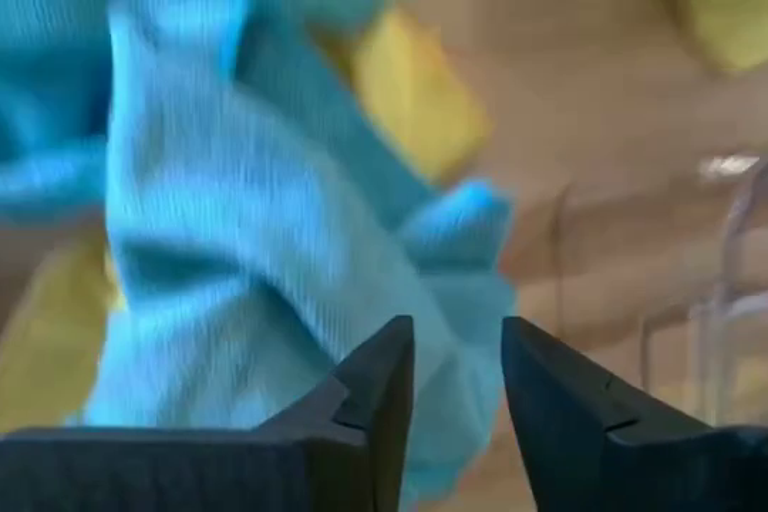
lateral gap from the gripper to the yellow towel located at [745, 29]: Right by 14 cm.
Image vertical correction to aim the fingers at the yellow towel located at [745, 29]: Up.
approach-axis distance from the fingertips to the yellow towel located at [745, 29]: 14 cm.
